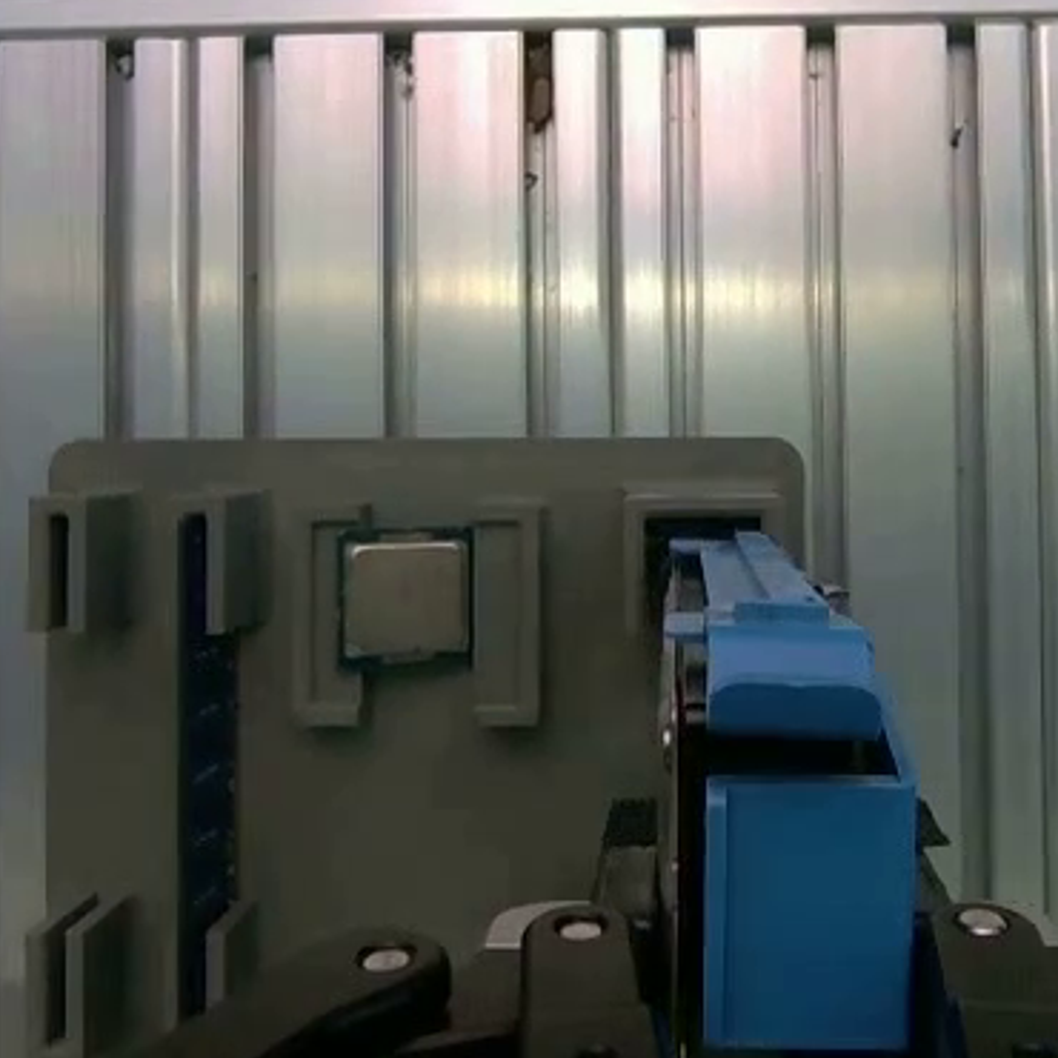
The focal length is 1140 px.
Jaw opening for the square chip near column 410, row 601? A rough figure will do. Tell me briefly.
roughly 3 centimeters
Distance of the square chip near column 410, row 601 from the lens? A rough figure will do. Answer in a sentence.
I'd estimate 30 centimeters.
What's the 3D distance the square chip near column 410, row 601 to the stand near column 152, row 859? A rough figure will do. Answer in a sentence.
It comes to 10 centimeters.
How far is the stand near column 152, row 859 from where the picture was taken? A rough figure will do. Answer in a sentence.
Its depth is about 30 centimeters.
